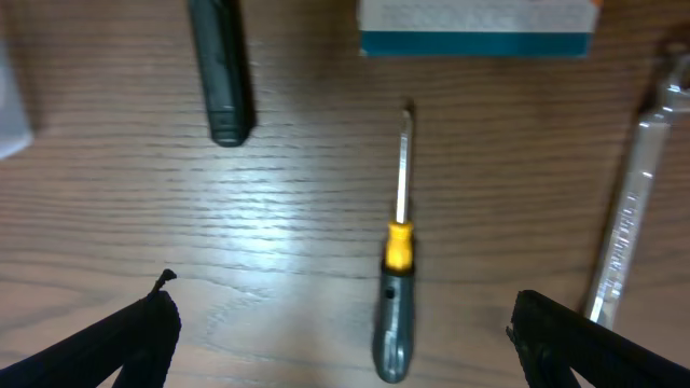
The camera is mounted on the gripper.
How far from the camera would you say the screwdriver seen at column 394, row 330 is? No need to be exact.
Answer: The camera's distance to the screwdriver seen at column 394, row 330 comes out to 17 cm.
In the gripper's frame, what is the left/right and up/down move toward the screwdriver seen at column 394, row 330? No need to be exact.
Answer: Getting the TCP in line with the screwdriver seen at column 394, row 330 takes 3 cm right and 6 cm down.
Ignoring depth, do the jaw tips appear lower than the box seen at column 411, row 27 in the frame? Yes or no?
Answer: Yes.
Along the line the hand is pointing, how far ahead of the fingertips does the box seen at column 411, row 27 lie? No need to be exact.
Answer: For the fingertips to be even with the box seen at column 411, row 27, the arm must advance 5 cm.
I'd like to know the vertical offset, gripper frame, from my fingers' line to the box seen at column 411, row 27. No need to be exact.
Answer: From the hand camera's perspective, the box seen at column 411, row 27 is offset from the gripper centerline by 7 cm up.
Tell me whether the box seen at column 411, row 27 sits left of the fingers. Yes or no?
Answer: no
